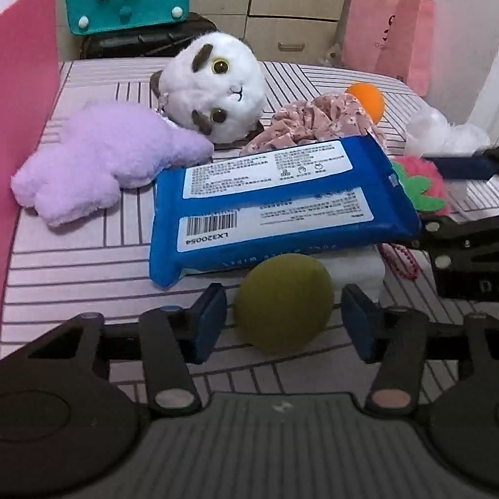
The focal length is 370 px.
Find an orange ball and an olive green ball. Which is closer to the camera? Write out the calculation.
Orange ball: pixel (368, 96), depth ≈ 30.2 cm
Olive green ball: pixel (284, 302), depth ≈ 14.2 cm
Depths: 14.2 < 30.2
Answer: olive green ball
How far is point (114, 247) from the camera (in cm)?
17.7
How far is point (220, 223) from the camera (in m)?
0.17
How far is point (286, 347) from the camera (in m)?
0.15
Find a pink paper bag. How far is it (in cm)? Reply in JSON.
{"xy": [390, 34], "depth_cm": 86.2}
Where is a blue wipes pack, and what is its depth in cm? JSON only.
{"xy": [276, 207], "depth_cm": 17.7}
